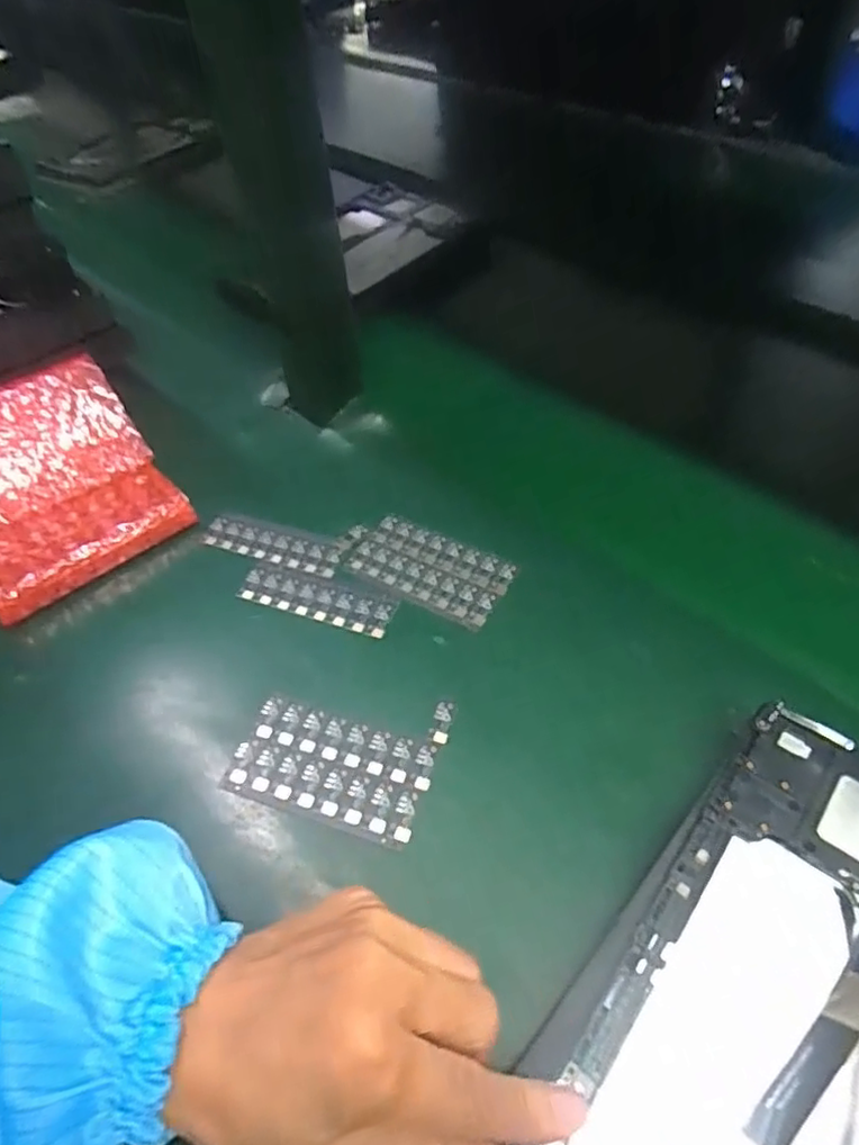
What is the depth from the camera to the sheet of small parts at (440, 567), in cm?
40.5
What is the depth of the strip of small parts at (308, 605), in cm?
39.9
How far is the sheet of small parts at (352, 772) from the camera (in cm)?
32.9
